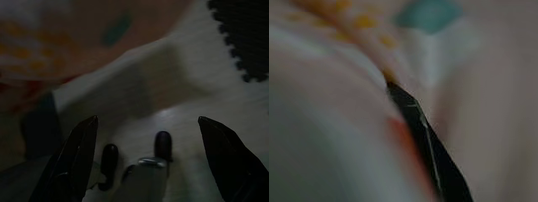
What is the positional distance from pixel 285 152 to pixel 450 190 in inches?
1.16

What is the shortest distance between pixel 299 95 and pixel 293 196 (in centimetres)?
1.8

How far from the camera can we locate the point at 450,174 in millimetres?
77

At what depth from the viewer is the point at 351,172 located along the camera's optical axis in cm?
6.8

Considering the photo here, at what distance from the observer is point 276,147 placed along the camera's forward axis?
6.9 centimetres

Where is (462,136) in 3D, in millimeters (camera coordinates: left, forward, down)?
(-15, 109, 9)

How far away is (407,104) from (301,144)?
2.5cm

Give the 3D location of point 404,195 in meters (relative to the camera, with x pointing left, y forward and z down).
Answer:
(0.000, 0.069, 0.015)

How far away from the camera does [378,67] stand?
100 mm

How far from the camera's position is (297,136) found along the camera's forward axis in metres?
0.07

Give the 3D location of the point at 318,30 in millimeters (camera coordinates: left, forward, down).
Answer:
(22, 105, -19)

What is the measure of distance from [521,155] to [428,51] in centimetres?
3.6

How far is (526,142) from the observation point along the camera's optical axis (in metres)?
0.11

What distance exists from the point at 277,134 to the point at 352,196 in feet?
0.06

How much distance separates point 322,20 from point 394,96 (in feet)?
0.12

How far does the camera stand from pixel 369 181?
0.07 meters

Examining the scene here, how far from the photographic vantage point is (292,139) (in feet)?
0.23

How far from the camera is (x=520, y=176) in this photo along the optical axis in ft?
0.36
